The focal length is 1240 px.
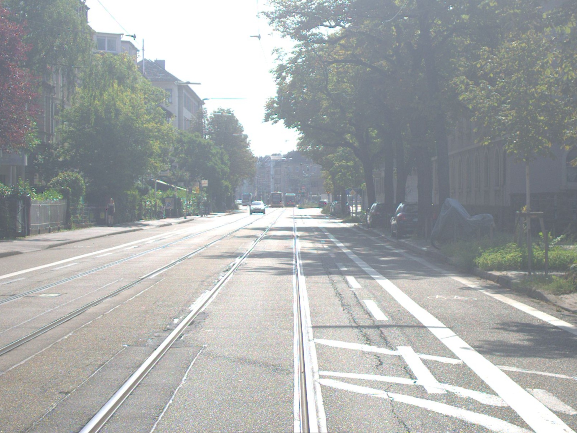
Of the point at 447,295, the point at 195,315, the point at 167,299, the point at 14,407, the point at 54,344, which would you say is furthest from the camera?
the point at 447,295

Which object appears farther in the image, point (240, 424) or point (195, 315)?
point (195, 315)

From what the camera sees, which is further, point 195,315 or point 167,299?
point 167,299

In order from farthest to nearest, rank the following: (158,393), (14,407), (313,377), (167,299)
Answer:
(167,299), (313,377), (158,393), (14,407)

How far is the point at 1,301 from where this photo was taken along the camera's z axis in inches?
742

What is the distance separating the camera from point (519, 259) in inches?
1018

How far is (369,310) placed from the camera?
690 inches

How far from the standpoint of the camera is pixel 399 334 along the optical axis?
1417 centimetres

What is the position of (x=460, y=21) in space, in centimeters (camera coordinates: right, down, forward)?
(557, -626, 3994)

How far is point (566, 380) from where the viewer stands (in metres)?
10.8

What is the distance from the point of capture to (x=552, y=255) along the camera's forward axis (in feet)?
84.7

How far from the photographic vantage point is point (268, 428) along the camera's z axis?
8.33m

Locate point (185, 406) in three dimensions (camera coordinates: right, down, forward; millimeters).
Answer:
(-777, 1420, 9330)

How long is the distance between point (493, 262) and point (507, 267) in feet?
1.08

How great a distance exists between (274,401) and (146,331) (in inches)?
210

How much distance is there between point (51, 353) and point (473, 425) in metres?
5.49

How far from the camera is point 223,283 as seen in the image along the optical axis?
912 inches

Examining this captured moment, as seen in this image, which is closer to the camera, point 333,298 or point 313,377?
point 313,377

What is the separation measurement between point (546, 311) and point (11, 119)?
74.9ft

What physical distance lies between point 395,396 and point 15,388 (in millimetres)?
3077

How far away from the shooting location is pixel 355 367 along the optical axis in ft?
38.1

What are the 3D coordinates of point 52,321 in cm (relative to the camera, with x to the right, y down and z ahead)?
(-301, 133, 1580)

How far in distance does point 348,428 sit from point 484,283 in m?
16.0
